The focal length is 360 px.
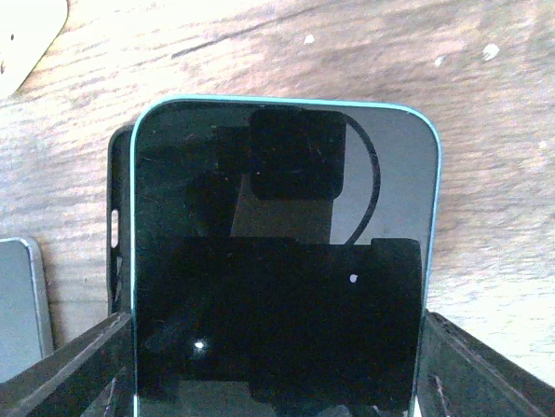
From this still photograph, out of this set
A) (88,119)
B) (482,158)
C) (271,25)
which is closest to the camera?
(482,158)

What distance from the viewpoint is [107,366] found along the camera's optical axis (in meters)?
0.078

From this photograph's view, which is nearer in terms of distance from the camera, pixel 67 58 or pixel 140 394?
pixel 140 394

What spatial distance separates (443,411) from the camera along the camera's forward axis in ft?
0.266

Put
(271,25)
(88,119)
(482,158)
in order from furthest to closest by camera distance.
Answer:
1. (88,119)
2. (271,25)
3. (482,158)

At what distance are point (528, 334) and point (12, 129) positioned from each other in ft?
0.952

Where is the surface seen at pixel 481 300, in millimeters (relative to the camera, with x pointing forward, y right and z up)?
(142, 79, -36)

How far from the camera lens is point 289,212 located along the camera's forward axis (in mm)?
85

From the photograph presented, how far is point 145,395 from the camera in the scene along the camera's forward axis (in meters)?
0.090

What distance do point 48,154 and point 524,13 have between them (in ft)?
0.798

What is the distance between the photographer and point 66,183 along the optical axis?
20.9cm

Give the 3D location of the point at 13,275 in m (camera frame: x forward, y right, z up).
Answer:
(0.223, -0.166, -0.042)

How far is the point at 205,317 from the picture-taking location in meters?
0.087

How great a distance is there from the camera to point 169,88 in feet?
0.594

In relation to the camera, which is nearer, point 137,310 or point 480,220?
point 137,310

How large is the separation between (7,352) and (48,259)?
0.074 metres

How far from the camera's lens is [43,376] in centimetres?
6.0

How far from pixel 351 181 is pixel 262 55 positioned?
4.08 inches

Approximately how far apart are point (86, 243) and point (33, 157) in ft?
0.213

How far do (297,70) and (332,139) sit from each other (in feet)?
0.284

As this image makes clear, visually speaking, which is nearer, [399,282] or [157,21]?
[399,282]

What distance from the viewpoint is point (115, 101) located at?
0.193m

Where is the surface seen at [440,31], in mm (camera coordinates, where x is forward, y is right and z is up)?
(139, 63, 68)
